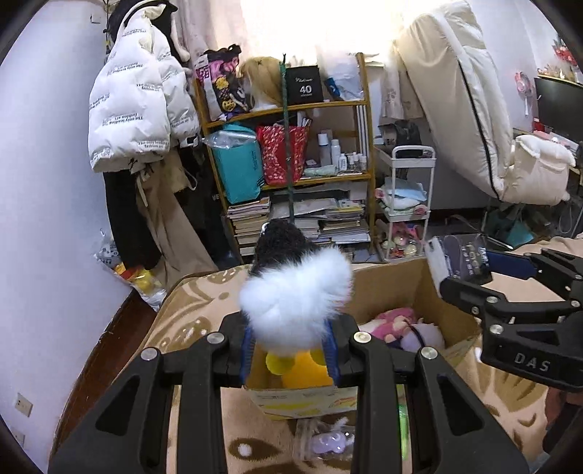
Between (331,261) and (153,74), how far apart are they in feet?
2.75

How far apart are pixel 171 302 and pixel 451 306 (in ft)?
1.75

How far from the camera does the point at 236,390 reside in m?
0.25

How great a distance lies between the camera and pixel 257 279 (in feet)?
0.31

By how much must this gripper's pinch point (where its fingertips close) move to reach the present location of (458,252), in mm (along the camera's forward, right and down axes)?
(4, 129, -24)

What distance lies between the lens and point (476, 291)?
98 mm

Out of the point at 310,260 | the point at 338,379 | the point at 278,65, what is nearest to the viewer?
the point at 338,379

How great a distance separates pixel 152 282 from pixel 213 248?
36.5 cm

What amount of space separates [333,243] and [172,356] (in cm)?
103.6

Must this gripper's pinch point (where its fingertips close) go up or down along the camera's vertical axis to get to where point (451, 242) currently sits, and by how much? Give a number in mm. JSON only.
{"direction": "up", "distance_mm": 31}

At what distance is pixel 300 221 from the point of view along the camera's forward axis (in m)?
1.05

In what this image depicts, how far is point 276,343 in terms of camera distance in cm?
8.9

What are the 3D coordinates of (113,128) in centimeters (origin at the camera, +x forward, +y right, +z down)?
(44.2, -50.3, -31.4)

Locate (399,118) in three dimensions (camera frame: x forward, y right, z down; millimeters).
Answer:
(874, 533, -573)

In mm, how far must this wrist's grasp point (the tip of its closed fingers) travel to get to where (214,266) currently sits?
996

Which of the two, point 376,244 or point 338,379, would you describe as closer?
point 338,379

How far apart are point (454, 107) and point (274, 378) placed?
0.92 meters

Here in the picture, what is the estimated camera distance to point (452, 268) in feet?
0.42

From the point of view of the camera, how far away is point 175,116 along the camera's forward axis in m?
0.66

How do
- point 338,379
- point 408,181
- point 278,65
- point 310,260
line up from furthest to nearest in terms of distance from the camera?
point 408,181 → point 278,65 → point 310,260 → point 338,379

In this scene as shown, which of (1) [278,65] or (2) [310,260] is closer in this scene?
(2) [310,260]

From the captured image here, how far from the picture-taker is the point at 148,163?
28.95 inches

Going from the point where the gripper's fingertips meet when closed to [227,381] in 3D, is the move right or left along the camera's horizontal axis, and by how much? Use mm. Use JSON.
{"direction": "left", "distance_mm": 20}

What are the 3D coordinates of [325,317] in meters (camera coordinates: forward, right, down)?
(0.090, 0.016, 0.034)

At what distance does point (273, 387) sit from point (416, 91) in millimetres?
1197

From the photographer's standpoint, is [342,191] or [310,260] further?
[342,191]

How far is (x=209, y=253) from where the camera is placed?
3.715 feet
